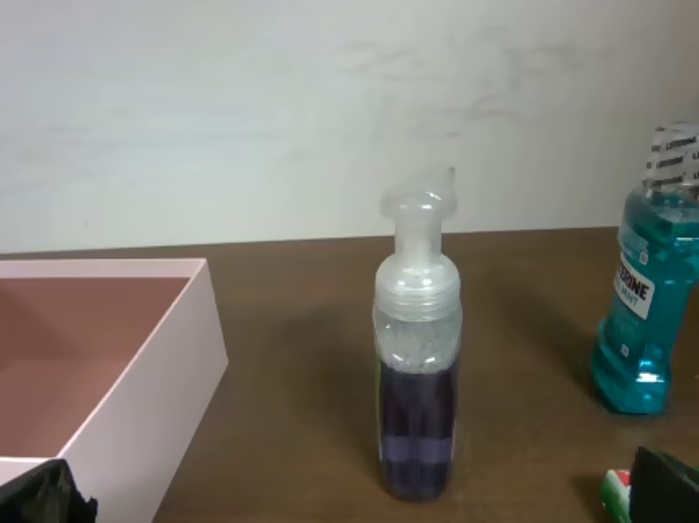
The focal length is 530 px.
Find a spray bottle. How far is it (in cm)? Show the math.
Location: (419, 317)
Edge pixels: (377, 336), (460, 333)
Size in pixels = sqrt((460 - 377)**2 + (336 - 333)**2) = 83 px
Real size ~ 4.0 cm
Distance = focal length * real size / size in pixels = 530 * 4.0 / 83 = 25.5 cm
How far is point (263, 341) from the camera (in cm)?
44.6
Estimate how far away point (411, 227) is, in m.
0.243
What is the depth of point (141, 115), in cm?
57.6
